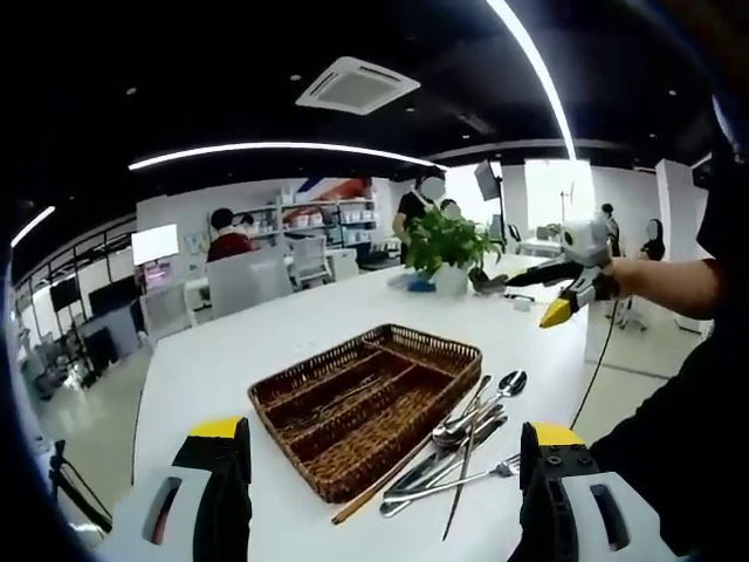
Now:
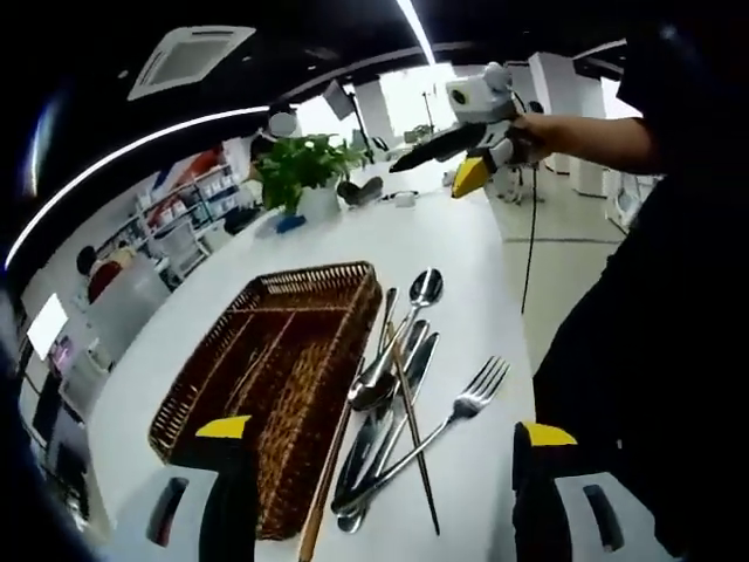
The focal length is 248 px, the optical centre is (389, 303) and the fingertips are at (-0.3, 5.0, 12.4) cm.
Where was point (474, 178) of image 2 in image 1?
[559, 317]
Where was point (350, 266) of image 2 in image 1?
[465, 347]
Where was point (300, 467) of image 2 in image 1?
[375, 462]
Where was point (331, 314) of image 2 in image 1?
[442, 376]
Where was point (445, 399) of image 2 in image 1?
[494, 458]
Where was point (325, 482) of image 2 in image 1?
[387, 478]
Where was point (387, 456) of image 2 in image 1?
[439, 478]
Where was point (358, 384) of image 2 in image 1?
[443, 427]
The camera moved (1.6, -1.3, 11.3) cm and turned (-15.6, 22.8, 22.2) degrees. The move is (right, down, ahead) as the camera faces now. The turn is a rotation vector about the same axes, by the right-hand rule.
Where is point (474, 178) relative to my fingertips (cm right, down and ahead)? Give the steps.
Same point in image 1: (559, 317)
Lens distortion: too large to triangulate
Depth by eye ≈ 19.7 cm
Right of the camera ≈ 7.8 cm
Down from the camera ≈ -11.5 cm
From the fingertips = (right, down, depth) − fingertips = (7.8, -11.5, 19.7) − (-0.3, 5.0, 12.4) = (8.1, -16.5, 7.3) cm
Would closing now pinch that exact spot? no
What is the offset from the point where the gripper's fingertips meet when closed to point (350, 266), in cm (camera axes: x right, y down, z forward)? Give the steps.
Same point in image 1: (465, 347)
Lens distortion: too large to triangulate
Depth by eye ≈ 35.7 cm
Right of the camera ≈ -5.7 cm
Down from the camera ≈ -5.5 cm
From the fingertips = (right, down, depth) − fingertips = (-5.7, -5.5, 35.7) − (-0.3, 5.0, 12.4) = (-5.4, -10.5, 23.3) cm
Would closing now pinch that exact spot? no
